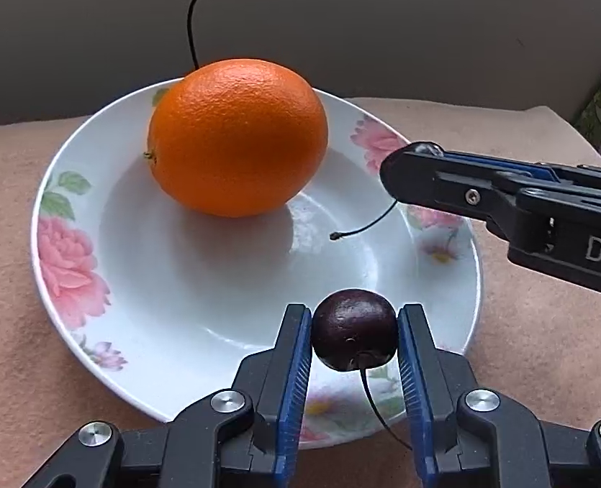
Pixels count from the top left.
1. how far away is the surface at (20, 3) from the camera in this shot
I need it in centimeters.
24.9 centimetres
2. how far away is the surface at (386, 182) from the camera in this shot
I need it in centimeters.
16.4 centimetres
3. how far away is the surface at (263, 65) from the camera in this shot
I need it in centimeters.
16.4 centimetres
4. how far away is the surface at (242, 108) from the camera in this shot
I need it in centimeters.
15.1 centimetres
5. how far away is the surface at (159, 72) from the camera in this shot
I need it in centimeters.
34.8 centimetres
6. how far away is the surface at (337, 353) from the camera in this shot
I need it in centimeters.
11.4 centimetres
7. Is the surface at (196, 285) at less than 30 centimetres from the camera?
yep
